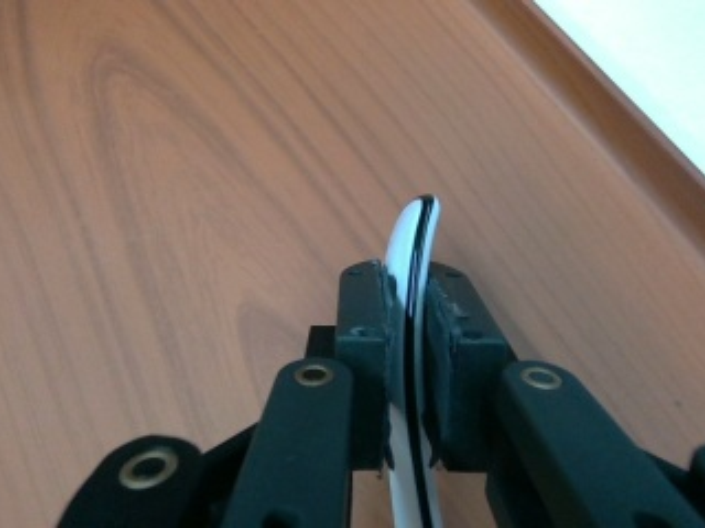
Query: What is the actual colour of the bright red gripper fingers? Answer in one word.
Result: Black
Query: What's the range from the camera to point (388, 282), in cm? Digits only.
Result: 9.3
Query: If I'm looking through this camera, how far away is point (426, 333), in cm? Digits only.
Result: 8.7
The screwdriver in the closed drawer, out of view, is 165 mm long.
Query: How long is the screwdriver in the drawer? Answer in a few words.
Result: 165 mm
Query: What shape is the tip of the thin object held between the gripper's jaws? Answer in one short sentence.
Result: The tip is rounded and slightly curved.
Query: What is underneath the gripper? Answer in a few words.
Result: A brown wood-grain surface
